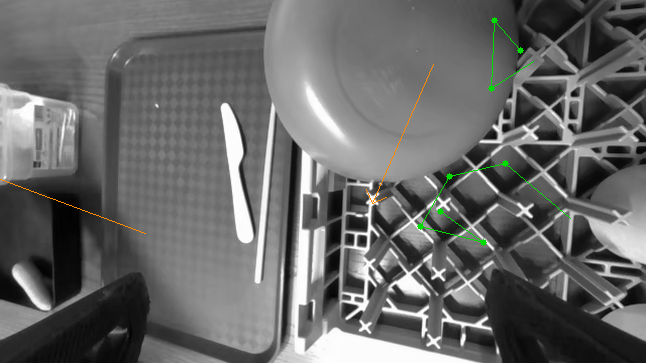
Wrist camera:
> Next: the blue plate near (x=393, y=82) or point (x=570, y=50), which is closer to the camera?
The nearer one is the blue plate near (x=393, y=82).
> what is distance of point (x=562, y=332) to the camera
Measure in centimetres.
Roughly 6.5 centimetres from the viewpoint.
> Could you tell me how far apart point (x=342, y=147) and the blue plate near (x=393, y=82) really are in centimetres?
Looks like 5.5 centimetres.
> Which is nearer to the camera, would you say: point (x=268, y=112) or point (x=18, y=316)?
Point (x=268, y=112) is nearer the lens.
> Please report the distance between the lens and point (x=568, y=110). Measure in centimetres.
It's 27.5 centimetres away.
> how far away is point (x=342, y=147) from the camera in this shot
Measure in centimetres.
I'd say 23.1 centimetres.
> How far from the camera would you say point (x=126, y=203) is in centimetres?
It's roughly 47.3 centimetres from the lens.
